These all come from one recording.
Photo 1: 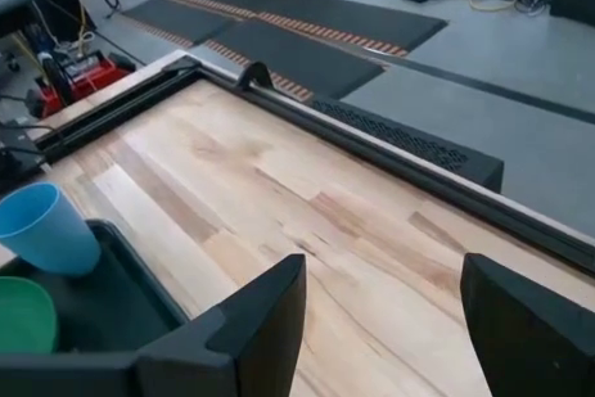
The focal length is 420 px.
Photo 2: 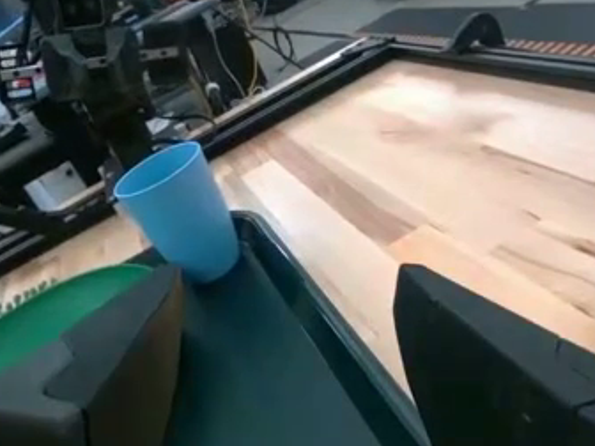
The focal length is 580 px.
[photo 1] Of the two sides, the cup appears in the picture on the left.
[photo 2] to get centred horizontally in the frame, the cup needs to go right.
